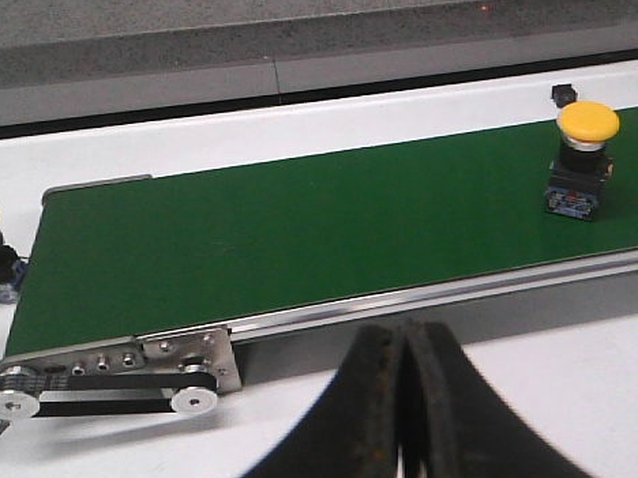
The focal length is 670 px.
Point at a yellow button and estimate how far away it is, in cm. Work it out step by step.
Position in the image: (586, 121)
Edge pixels: (559, 115), (618, 127)
Span in the image = sqrt((618 - 559)^2 + (127 - 115)^2) = 60 px
Real span ≈ 3.7 cm
Distance from the camera = focal length * real span / span in the image = 670 * 3.7 / 60 = 41.3 cm
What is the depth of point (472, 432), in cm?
8.1
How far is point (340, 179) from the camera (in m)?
0.50
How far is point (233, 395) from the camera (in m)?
0.45
